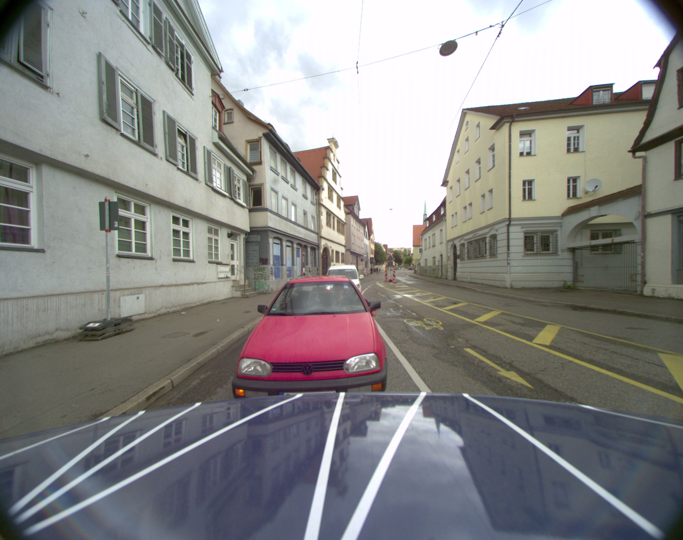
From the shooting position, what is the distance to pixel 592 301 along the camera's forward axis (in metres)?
10.5

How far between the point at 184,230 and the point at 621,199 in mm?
19593

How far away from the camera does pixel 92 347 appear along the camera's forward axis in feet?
15.8

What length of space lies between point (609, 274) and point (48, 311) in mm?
24368

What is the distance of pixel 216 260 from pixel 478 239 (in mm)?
18947

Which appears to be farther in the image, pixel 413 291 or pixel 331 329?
pixel 413 291

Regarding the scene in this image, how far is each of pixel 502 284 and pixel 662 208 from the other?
24.4 ft

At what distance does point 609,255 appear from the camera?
14806 millimetres

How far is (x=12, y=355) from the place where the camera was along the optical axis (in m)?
4.09

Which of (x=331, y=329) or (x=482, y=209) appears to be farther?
(x=482, y=209)

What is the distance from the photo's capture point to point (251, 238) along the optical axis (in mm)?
14307

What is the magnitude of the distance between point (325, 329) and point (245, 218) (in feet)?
39.6

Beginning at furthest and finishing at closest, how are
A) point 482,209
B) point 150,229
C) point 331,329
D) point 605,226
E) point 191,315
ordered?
point 482,209 → point 605,226 → point 191,315 → point 150,229 → point 331,329

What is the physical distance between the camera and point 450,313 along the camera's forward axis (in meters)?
8.31

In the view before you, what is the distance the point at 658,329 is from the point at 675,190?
750 centimetres

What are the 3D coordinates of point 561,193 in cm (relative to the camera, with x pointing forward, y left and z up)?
(1492, -1358, 493)

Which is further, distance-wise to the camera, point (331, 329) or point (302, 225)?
point (302, 225)

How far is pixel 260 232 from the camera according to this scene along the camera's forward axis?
557 inches

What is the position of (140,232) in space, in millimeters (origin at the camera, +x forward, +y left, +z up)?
(7053, 5939, 1189)

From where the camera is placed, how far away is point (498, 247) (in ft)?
54.3

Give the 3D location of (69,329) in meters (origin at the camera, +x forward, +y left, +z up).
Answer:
(4.96, 5.65, -1.18)

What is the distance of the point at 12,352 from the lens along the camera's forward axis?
4.10 metres

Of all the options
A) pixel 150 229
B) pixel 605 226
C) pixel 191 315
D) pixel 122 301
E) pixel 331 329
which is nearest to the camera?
pixel 331 329
